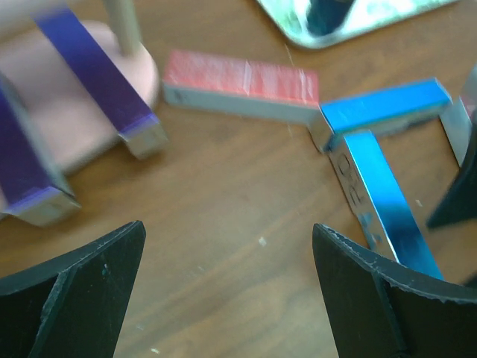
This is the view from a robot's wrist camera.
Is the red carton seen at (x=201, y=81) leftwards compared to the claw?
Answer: yes
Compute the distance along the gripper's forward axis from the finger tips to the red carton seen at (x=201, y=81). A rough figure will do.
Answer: 0.25 m
